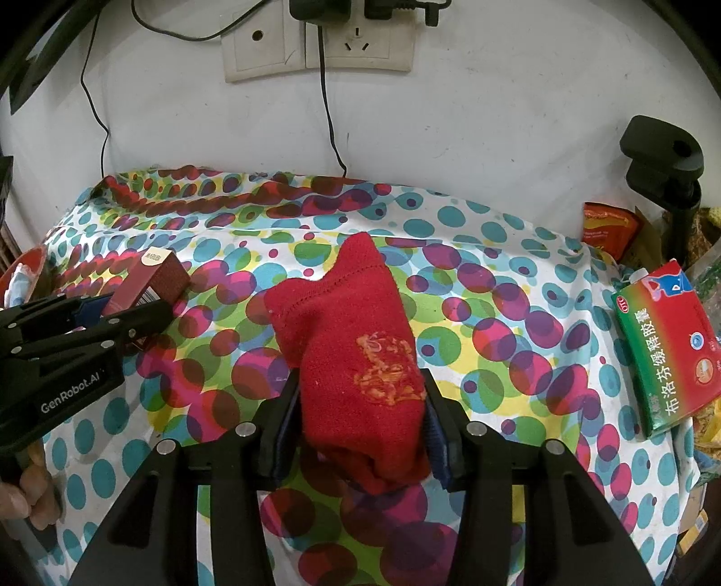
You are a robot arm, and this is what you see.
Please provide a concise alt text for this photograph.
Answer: A black gripper is positioned around a red fabric item above a colorful dotted cloth.
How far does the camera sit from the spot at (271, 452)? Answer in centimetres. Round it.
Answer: About 7cm.
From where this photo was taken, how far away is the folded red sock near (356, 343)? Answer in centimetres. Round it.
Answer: 9cm or so.
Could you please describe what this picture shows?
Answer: The picture shows a red cloth item with a gold design between the jaws of a black gripper, over a surface covered in multicolored dots, with another gripper holding a dark red box on the left, a green and red package on the right, and electrical outlets on the white wall behind.
